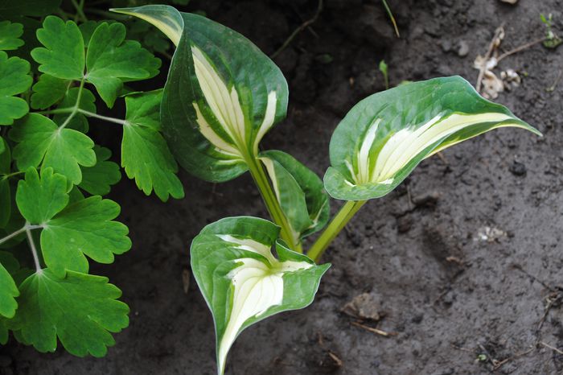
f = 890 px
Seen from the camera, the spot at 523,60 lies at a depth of 55.7 centimetres.
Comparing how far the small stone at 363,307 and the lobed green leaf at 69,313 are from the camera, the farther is the small stone.
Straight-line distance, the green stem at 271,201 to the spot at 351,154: 5.5 centimetres.
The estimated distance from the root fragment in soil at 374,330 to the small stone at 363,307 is 1.4 centimetres.
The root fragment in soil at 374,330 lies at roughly 52.2 centimetres from the camera.
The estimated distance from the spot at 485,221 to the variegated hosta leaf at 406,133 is 10.2 centimetres.
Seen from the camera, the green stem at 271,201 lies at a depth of 50.1 centimetres.
